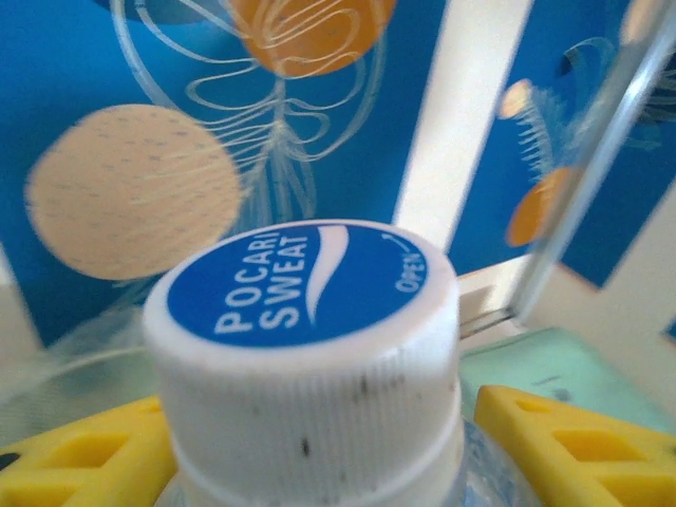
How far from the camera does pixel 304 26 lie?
356 mm

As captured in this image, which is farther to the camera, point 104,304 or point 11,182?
point 104,304

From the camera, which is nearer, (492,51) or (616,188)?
(492,51)

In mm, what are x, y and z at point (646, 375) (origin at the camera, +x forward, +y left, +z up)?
(712, -534, -212)

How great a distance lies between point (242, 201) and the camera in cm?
42.1

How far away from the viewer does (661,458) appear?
6.0 cm

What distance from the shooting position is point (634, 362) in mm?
727

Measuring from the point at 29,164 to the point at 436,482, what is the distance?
35.8 centimetres

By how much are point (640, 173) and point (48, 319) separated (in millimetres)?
829

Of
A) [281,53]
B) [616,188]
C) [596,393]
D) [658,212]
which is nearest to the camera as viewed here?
[281,53]

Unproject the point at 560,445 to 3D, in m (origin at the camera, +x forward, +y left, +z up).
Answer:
(0.065, -0.035, -0.030)

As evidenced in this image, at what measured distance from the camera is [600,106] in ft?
2.14

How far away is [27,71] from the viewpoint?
27.6 centimetres

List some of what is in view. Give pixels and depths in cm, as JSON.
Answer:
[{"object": "ribbed white cap", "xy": [307, 350], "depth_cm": 5.2}]

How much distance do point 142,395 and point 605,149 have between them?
75.2cm

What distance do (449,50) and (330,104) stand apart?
6.00 inches

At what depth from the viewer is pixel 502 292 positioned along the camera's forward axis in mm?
864

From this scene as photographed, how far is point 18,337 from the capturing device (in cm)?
37.6
